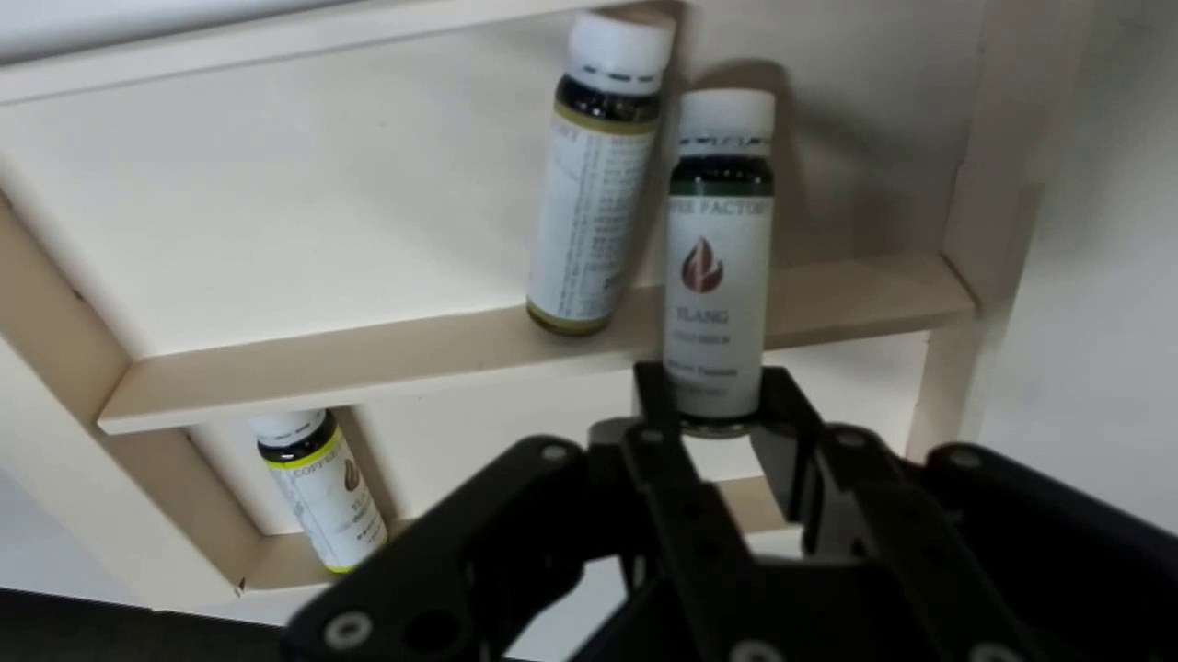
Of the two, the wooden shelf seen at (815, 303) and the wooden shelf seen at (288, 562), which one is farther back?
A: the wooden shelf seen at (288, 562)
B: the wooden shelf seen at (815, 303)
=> A
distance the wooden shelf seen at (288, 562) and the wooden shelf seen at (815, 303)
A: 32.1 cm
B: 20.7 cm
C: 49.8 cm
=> B
